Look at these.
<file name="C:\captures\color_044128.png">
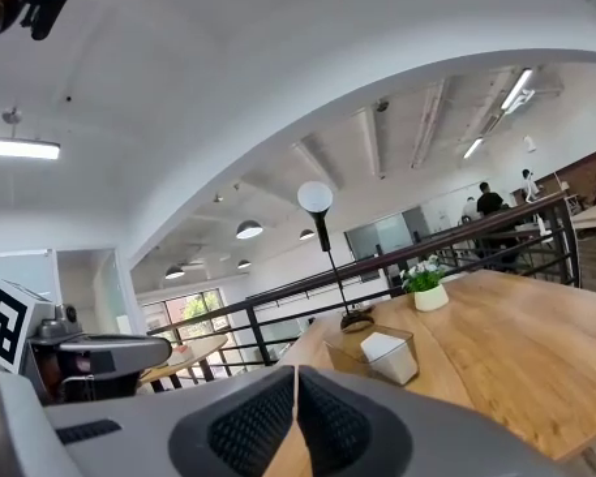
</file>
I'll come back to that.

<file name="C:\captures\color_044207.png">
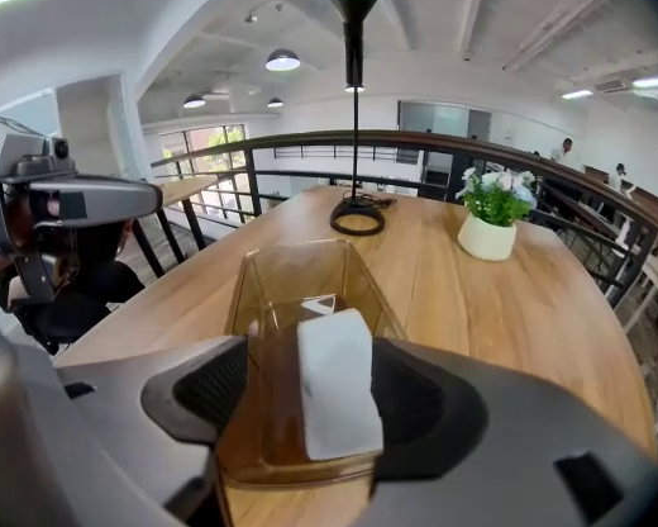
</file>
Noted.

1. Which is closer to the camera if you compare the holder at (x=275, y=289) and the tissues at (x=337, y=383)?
The closer one is the tissues.
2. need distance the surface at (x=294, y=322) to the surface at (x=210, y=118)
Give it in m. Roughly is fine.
I get 6.3 metres.
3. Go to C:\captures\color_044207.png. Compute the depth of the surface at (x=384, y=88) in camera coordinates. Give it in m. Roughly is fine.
Its depth is about 4.0 metres.
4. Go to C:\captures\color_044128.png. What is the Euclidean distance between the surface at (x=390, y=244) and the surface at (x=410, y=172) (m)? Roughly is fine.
The distance is about 2.3 metres.
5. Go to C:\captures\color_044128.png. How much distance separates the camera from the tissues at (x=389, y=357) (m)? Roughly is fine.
Approximately 0.3 metres.
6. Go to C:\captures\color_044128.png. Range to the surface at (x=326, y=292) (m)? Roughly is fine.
Looks like 6.1 metres.
